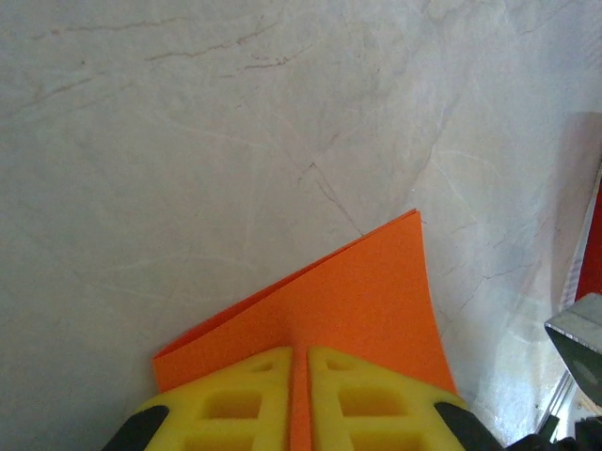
What's farther from the viewpoint: the spot at pixel column 395, row 105 or the table at column 189, row 141? Reply in plain English.
The spot at pixel column 395, row 105 is deeper.
Now determine: the spot at pixel column 541, row 271 or the spot at pixel column 388, row 169, which is farther from the camera? Reply in plain English.
The spot at pixel column 541, row 271 is the farther one.
What is the true 3D distance from the table at column 189, row 141 to the spot at pixel column 150, row 303? Reply in plain English.
~3.0 centimeters
Guess how far the spot at pixel column 150, row 303 is from the lens. Reply in plain English.
Close to 6.7 centimeters.
